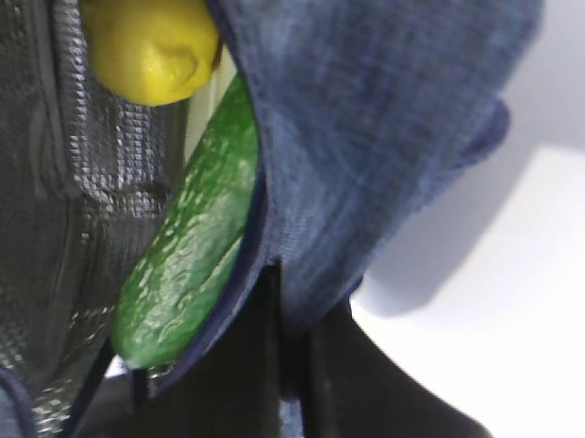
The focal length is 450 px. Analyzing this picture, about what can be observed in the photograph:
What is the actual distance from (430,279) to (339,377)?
11.3 centimetres

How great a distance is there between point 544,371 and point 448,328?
0.035 m

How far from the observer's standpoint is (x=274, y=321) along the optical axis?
0.089 metres

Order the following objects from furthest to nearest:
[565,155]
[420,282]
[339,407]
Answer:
[420,282] > [565,155] > [339,407]

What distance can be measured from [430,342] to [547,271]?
0.196 feet

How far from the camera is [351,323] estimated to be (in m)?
0.088

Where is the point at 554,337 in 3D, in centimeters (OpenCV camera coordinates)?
(7.9, 4.1, 13.7)

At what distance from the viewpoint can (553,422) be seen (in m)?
0.143

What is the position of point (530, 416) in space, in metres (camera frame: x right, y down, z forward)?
(0.078, 0.071, 0.149)

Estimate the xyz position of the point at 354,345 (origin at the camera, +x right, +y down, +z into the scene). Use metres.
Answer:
(0.011, 0.025, 0.080)

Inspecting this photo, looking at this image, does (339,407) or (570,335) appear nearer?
(339,407)

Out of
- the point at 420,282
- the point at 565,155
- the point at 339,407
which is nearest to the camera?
the point at 339,407

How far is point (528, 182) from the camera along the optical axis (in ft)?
0.438

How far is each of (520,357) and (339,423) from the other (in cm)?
11.4

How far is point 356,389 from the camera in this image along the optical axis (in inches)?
2.63

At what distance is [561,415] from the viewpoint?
140 millimetres

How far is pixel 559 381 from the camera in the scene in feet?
0.455

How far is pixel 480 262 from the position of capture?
0.501ft

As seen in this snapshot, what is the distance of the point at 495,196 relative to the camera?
0.143 meters

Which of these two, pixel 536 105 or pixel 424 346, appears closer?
pixel 536 105

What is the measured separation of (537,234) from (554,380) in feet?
0.154

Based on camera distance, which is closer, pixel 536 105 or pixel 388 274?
pixel 536 105
